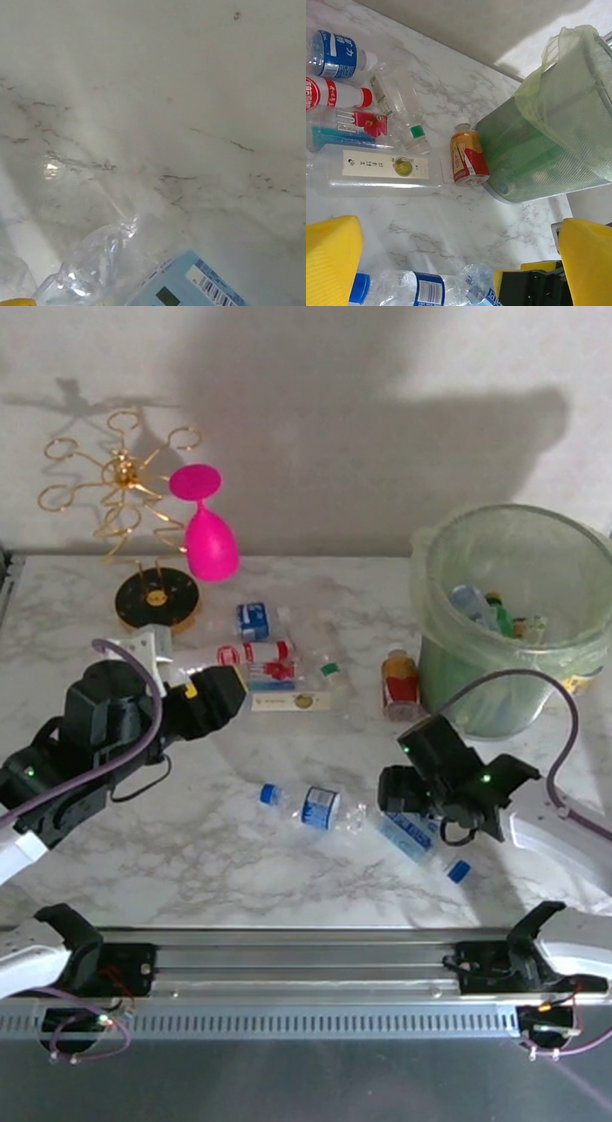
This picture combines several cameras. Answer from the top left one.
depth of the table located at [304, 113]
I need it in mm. 147 mm
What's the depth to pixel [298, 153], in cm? 14.8 cm
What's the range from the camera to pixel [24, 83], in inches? 7.2 in
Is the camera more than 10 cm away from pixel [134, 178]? yep
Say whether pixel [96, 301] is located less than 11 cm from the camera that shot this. nope
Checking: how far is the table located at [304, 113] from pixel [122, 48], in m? 0.074 m
